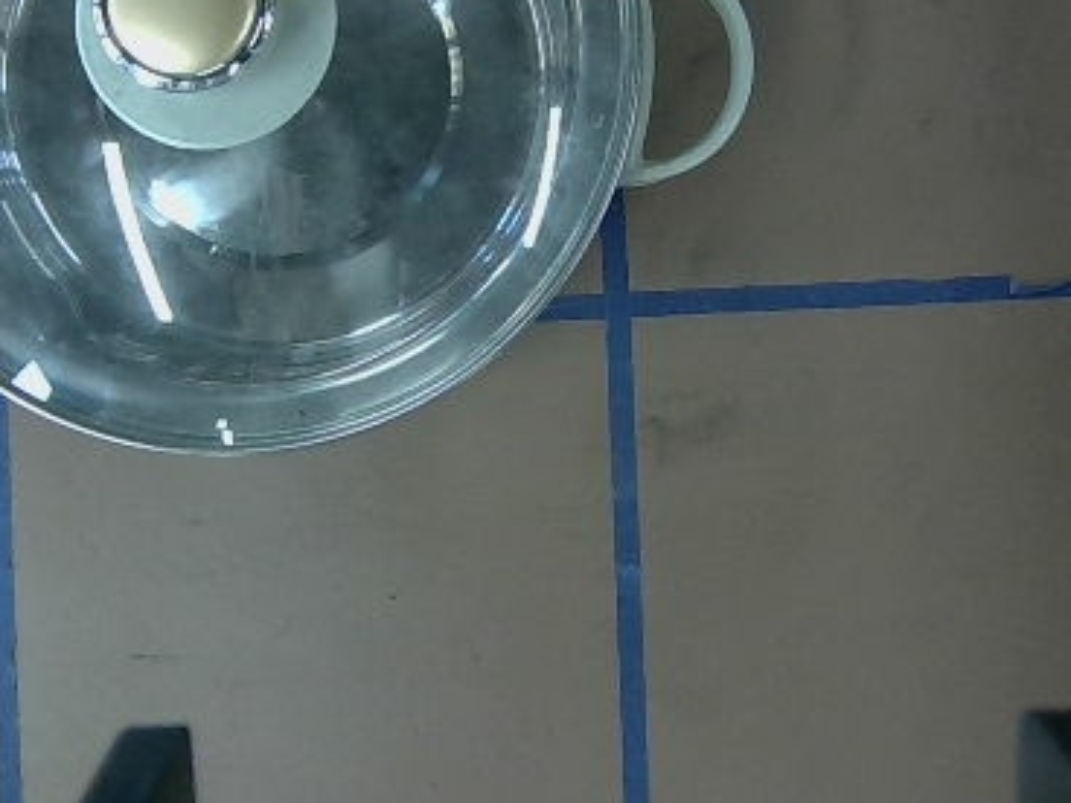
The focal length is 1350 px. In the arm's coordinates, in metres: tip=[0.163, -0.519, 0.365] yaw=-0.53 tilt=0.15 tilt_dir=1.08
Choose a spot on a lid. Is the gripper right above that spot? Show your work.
Lid: pixel (228, 13)
Spot straight below the gripper: (537, 452)
Gap right in the picture ≈ -0.078 m
Gap up in the picture ≈ 0.128 m
Picture right, in the arm's axes = (cos(yaw), sin(yaw)) = (cos(-0.53), sin(-0.53)) = (0.863, -0.506)
Picture up, in the arm's axes = (-sin(yaw), cos(yaw)) = (0.506, 0.863)
Move = gap right · picture right + gap up · picture up = -0.078 · (0.863, -0.506) + 0.128 · (0.506, 0.863) = (-0.003, 0.150) m
Target = tip + move = (0.163, -0.519) + (-0.003, 0.150) = (0.160, -0.369) m
Length of the move = √((-0.003)² + 0.150²) = 0.150 m
Lined up (within 0.02 m)? 0.150 ≥ 0.02, so no
